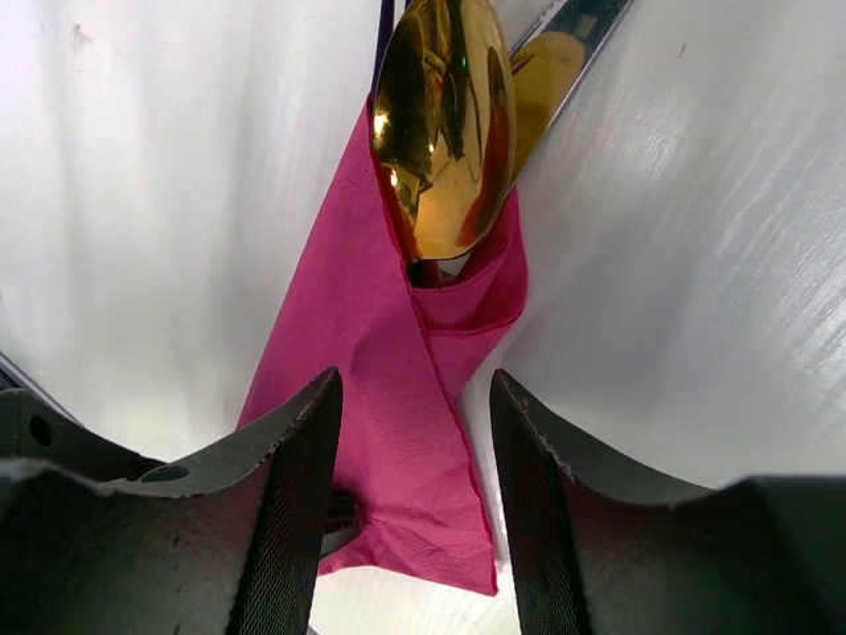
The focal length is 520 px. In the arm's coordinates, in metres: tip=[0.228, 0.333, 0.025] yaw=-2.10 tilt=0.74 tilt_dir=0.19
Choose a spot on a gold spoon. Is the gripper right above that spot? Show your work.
Gold spoon: at (443, 132)
Where the gripper would land: (420, 375)
Gap right in the image: about 0.015 m
Gap up in the image: about 0.067 m
Image right, in the arm's axes = (cos(yaw), sin(yaw)) = (cos(-2.10), sin(-2.10)) = (-0.505, -0.863)
Image up, in the arm's axes = (-sin(yaw), cos(yaw)) = (0.863, -0.505)
Move = gap right * image right + gap up * image up = 0.015 * (-0.505, -0.863) + 0.067 * (0.863, -0.505) = (0.050, -0.047) m
New position = tip + move = (0.228, 0.333) + (0.050, -0.047) = (0.278, 0.286) m
Distance to move = sqrt(0.050^2 + (-0.047)^2) = 0.069 m
Lined up (within 0.02 m)? 0.069 >= 0.02, so no
